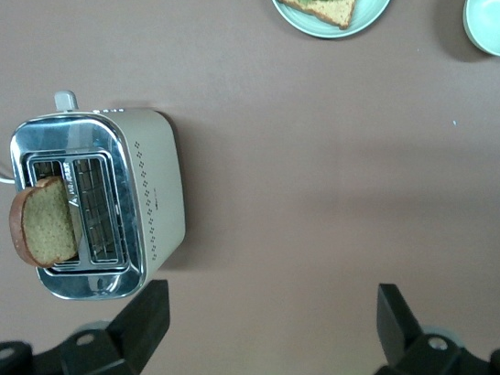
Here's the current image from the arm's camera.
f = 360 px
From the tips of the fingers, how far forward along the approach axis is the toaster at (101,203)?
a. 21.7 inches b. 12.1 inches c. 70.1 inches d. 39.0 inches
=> b.
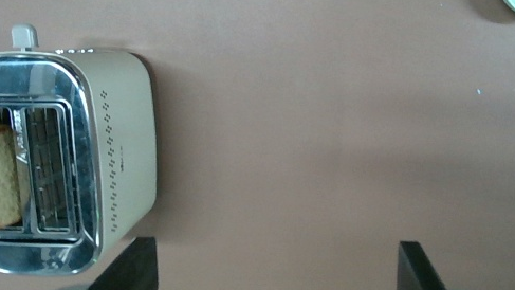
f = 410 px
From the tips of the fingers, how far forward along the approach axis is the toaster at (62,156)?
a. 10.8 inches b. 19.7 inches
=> a.
